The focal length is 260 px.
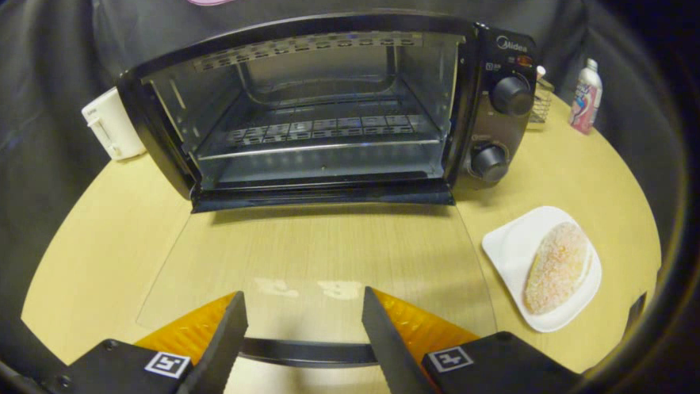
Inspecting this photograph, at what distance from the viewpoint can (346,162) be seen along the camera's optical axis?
0.798ft

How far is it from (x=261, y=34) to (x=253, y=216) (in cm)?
19.7

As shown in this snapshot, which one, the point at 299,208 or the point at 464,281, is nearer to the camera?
the point at 464,281

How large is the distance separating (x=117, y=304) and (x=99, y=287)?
0.050m

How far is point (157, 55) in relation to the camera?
4.84 inches

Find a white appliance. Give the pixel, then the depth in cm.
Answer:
(112, 124), 29.3 cm

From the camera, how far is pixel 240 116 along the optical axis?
1.061 feet

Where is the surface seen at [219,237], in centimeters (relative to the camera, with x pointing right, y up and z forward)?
(-12.9, -4.7, 23.5)

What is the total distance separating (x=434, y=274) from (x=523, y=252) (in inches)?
3.85

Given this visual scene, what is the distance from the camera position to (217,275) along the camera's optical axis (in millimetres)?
203

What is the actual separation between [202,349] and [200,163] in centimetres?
21.3

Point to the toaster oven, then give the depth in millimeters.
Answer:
[318, 112], 351 millimeters

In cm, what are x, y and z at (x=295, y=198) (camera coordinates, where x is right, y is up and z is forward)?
(-5.1, -0.2, 24.0)

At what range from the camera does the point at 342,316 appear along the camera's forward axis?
179mm

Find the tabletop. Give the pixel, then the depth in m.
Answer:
(112,250), 0.216 m

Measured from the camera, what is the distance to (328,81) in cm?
38.4

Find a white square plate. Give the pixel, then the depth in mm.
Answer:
(512,246), 210 mm

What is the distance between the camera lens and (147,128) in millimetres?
164

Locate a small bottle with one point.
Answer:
(586, 96)

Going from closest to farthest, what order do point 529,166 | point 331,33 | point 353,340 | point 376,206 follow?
1. point 331,33
2. point 353,340
3. point 376,206
4. point 529,166

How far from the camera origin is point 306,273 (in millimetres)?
207

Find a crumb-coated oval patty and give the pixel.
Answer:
(557, 266)

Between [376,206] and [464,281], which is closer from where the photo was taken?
[464,281]
